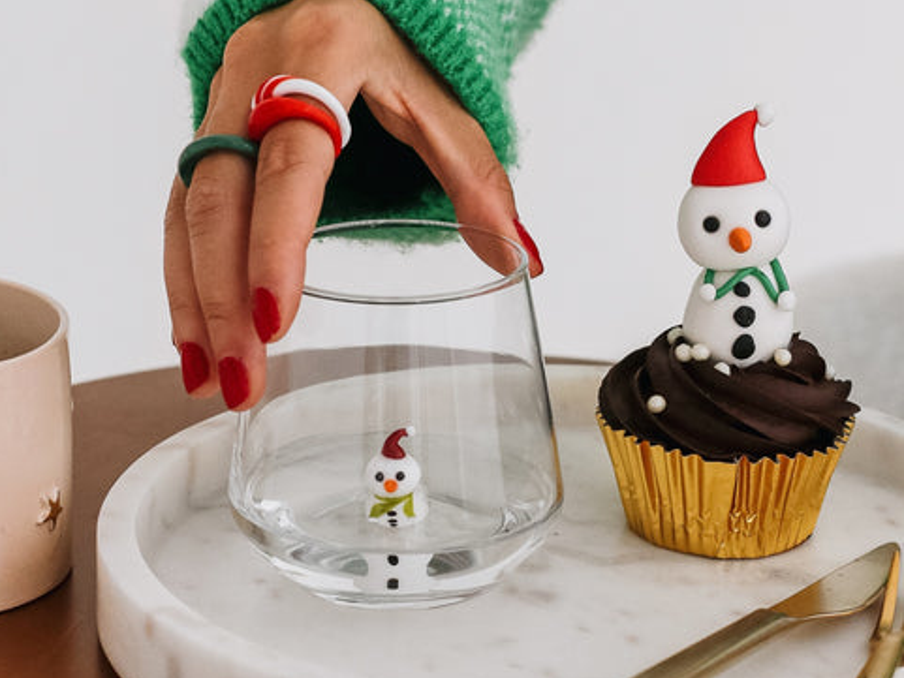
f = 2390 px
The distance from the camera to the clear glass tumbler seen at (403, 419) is 60 cm.
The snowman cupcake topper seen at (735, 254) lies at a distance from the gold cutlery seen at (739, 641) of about 12 cm.
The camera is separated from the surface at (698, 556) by 65 cm.
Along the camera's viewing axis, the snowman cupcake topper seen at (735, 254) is 65 cm out.
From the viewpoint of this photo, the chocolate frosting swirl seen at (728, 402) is 65 cm away.
